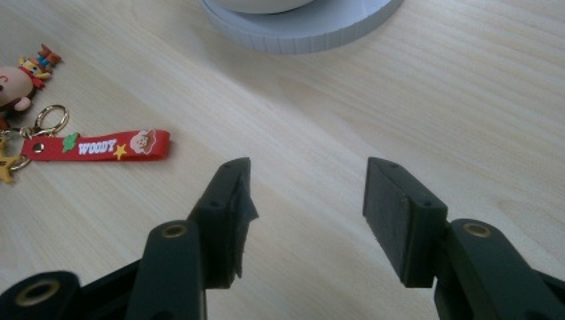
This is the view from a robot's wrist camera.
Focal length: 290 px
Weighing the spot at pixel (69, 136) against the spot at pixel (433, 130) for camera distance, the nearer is the spot at pixel (433, 130).
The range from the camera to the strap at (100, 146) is 7.3 inches.
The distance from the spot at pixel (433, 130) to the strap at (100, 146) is 8.1 inches.
